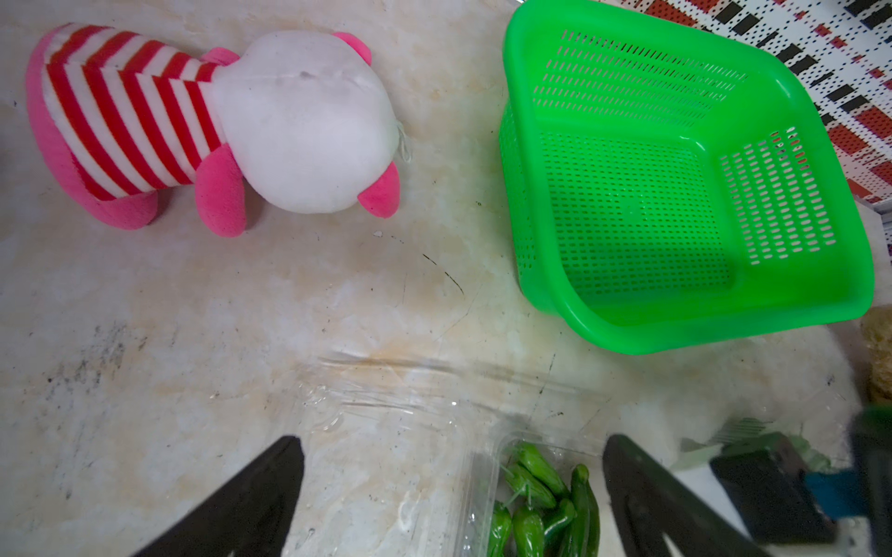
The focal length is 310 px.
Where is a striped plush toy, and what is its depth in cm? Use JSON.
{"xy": [147, 119], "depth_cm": 16.6}
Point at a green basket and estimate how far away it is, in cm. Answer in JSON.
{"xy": [689, 230], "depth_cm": 37.4}
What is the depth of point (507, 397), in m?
0.266
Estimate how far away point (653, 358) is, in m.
0.321
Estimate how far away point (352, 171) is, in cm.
20.4
